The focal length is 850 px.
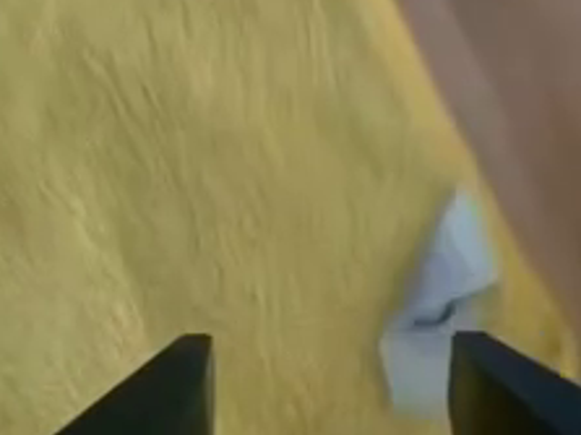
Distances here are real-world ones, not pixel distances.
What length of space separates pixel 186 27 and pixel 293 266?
5.6 cm

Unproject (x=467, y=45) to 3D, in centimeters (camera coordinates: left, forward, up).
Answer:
(-3.6, 17.3, 3.5)

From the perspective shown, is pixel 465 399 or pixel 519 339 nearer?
pixel 465 399

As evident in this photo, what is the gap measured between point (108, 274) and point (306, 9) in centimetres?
6.6

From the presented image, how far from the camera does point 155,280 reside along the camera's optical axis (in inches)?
5.95

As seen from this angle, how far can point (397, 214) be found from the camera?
15.4 centimetres

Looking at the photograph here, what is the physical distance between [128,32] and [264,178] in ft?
0.14

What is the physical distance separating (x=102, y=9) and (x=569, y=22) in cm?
9.6

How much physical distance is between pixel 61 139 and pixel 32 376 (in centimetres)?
4.6

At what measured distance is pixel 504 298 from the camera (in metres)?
0.15

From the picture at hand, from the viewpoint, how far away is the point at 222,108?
0.534 ft

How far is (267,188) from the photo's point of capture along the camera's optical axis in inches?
6.13

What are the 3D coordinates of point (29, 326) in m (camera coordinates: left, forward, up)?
(0.046, 0.148, -0.019)

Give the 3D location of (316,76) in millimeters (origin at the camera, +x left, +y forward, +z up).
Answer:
(-5, 165, 27)

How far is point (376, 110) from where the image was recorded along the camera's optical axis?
16.2cm

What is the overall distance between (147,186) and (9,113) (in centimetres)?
3.3

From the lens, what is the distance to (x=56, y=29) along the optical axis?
17.2cm

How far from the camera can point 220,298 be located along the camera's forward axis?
0.483 ft

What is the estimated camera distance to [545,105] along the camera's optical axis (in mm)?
168

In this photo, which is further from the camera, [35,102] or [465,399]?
[35,102]
